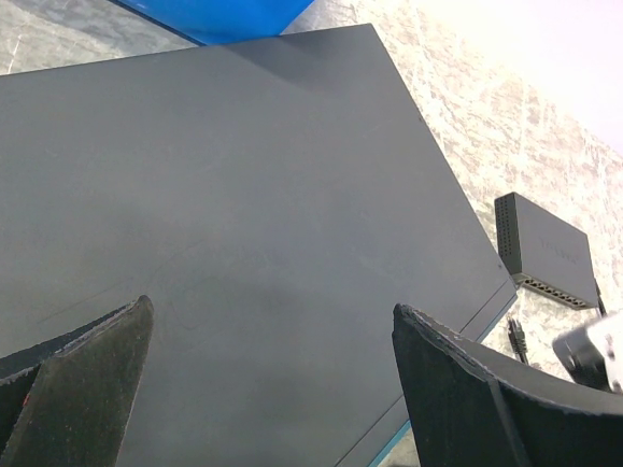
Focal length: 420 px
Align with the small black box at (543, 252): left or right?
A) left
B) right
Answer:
B
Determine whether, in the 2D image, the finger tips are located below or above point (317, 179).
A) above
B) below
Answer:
B
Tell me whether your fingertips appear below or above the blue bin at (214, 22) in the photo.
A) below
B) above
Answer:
A
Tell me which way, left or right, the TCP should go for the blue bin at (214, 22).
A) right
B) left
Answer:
B
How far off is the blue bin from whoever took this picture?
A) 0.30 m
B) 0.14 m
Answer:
A
